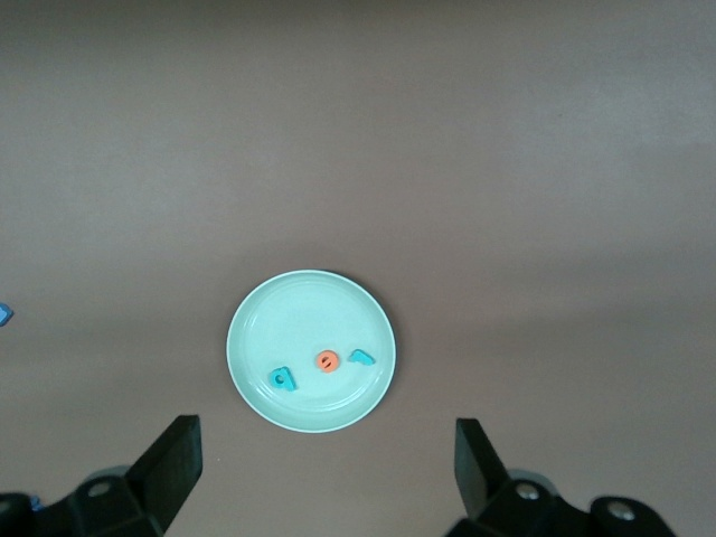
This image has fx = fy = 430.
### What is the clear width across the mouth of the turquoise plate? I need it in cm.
19 centimeters

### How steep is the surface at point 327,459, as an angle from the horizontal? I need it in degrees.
0 deg

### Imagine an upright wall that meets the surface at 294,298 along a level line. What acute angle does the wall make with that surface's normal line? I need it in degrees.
7 deg

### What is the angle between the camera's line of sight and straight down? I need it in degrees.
9 deg

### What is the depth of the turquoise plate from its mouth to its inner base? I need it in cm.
2 centimeters

